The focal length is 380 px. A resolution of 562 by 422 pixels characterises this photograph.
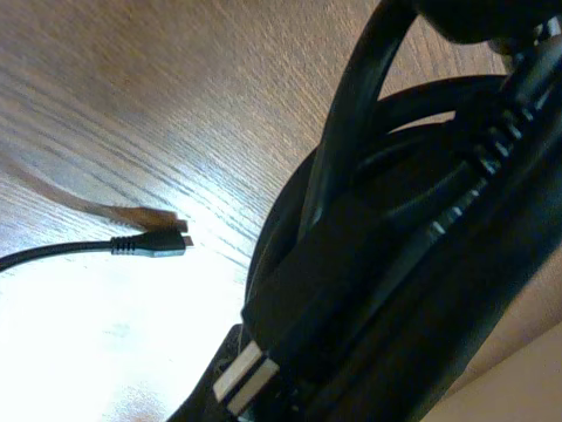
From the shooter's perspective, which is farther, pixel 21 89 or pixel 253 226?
pixel 253 226

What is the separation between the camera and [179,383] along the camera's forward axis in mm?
334

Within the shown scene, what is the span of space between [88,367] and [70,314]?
6.3cm

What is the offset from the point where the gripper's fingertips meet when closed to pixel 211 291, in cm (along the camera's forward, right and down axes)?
(17.4, -4.9, 2.3)

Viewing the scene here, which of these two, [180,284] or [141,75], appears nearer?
[141,75]

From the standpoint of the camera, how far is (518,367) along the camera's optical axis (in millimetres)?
724

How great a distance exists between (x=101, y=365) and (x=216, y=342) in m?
0.086

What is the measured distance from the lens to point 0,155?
16.0cm

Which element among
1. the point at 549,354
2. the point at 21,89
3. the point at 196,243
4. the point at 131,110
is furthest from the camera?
the point at 549,354

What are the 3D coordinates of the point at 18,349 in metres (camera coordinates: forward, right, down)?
(0.235, -0.164, 0.087)

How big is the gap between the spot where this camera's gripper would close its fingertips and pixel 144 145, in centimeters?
12.6

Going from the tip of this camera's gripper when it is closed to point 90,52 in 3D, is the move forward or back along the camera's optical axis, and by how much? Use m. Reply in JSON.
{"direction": "forward", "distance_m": 0.054}

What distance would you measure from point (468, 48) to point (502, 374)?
73.3 cm

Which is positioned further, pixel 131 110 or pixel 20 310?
pixel 20 310

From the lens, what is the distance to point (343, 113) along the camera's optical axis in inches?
3.31

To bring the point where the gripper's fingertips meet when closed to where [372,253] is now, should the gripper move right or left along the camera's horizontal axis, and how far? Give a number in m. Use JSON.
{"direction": "right", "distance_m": 0.017}

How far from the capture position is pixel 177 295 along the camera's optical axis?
25.9cm

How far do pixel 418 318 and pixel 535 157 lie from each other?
0.033 metres

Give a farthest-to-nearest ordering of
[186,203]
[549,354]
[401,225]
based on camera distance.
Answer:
[549,354] > [186,203] > [401,225]

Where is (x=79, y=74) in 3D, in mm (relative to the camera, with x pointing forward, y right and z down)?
(152, -81, -55)

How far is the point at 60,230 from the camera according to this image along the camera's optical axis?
0.193 metres

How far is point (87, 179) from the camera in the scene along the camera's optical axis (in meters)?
0.182

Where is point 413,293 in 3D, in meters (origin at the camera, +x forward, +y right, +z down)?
(0.064, 0.022, 0.014)

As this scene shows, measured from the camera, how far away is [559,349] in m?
0.710

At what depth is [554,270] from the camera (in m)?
0.524

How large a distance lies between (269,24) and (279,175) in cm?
8.4

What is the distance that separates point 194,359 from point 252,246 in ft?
0.422
